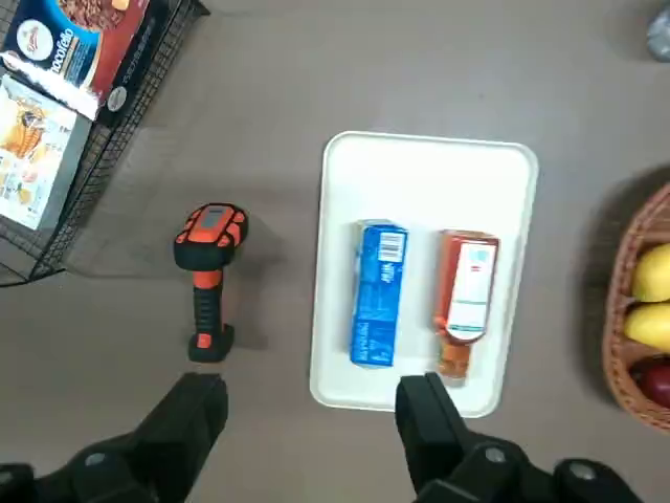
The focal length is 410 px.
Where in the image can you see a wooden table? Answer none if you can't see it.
none
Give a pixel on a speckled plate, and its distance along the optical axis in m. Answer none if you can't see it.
none
